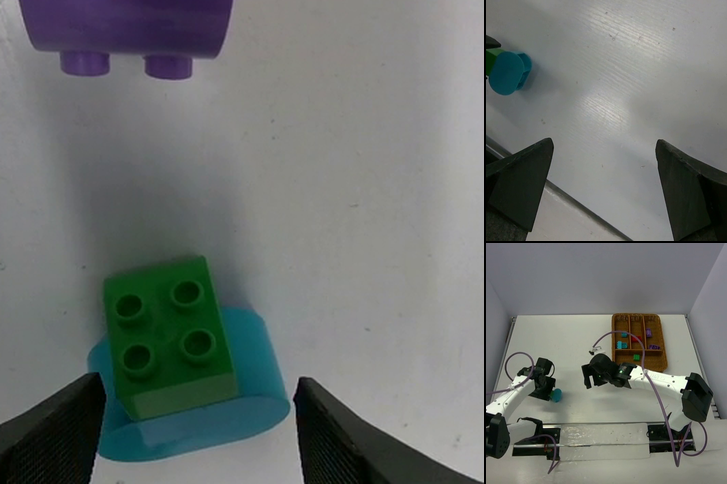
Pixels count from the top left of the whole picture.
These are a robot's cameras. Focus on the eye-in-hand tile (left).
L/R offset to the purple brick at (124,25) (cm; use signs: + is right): -0.9
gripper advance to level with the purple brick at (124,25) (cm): 0.8
